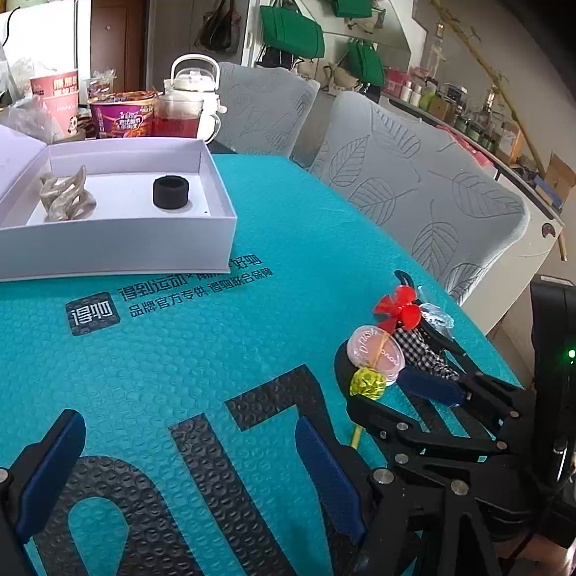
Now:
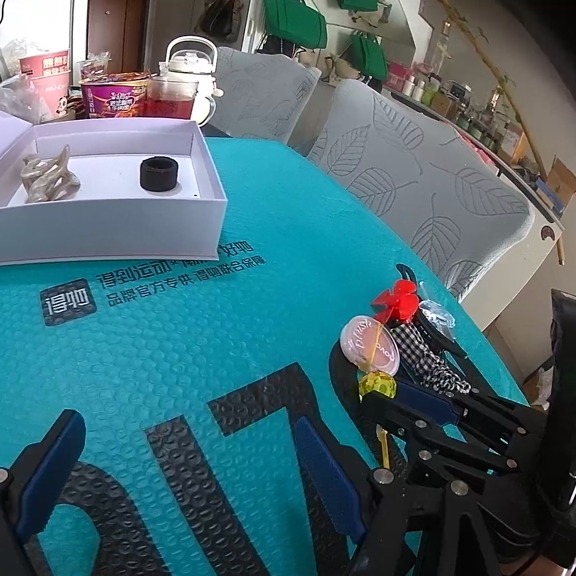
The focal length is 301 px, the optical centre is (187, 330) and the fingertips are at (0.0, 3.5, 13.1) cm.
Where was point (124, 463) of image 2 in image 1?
[151, 458]
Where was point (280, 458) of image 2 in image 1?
[292, 449]
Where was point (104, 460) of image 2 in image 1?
[132, 455]
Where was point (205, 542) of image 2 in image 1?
[226, 529]
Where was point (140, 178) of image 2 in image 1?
[153, 197]
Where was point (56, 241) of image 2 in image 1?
[79, 257]
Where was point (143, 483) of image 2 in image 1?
[168, 475]
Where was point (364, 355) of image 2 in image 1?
[367, 359]
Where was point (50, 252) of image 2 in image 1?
[73, 267]
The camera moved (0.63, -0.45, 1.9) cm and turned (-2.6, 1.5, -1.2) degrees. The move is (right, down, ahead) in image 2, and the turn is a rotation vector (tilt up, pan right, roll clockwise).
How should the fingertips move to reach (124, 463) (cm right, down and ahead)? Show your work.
In image 1: (151, 458)
Lens distortion: too large to triangulate
Depth ≈ 14.5 cm
Right of the camera ≈ -3.3 cm
Down from the camera ≈ 7.0 cm
From the fingertips = (right, down, depth) − fingertips = (-3.3, 7.0, 14.5) − (0.0, 3.5, 13.1) = (-3.3, 3.5, 1.4) cm
Between the fingers? no
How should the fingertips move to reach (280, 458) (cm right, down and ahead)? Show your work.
In image 1: (292, 449)
Lens distortion: significant, but it mostly cancels in the depth
Without the rotation = (292, 449) rotated by (2.6, -1.5, 1.2) degrees = (279, 435)
Disparity in y = 435 − 458 = -23 px
Pixels from centre = 435 − 330 = 105 px
Depth = (focal length × move down − pixels from centre × move ahead) ÷ disparity = (301 × (-0.45) − 105 × 1.9) ÷ (-23) = (-135.45 − 199.5) ÷ (-23) = -334.95 ÷ (-23) = 14.6 cm
Right of the camera ≈ 5.0 cm
Down from the camera ≈ 6.8 cm
From the fingertips = (right, down, depth) − fingertips = (5.0, 6.8, 14.6) − (0.0, 3.5, 13.1) = (5.0, 3.3, 1.5) cm
Between the fingers? no
